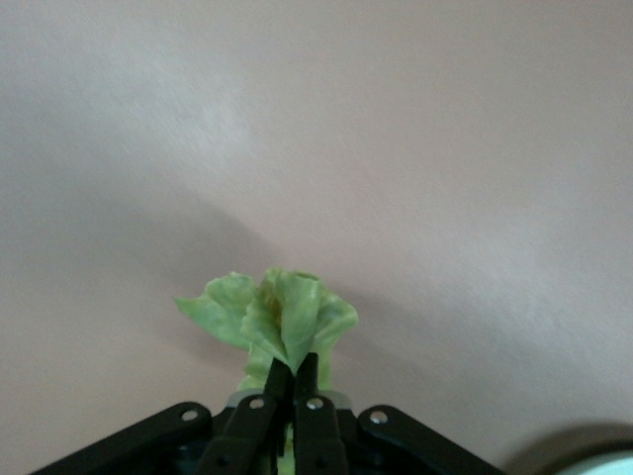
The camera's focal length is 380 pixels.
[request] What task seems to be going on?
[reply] Picking up or moving a leafy item
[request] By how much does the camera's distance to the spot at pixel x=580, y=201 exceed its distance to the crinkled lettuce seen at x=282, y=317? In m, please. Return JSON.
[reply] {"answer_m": 0.092}
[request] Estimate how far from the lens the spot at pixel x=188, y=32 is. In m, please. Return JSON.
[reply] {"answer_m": 0.236}
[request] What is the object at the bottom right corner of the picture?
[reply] Part of a pale blue-green rounded object
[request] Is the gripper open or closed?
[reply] Closed on something
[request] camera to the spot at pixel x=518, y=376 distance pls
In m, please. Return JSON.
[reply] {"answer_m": 0.260}
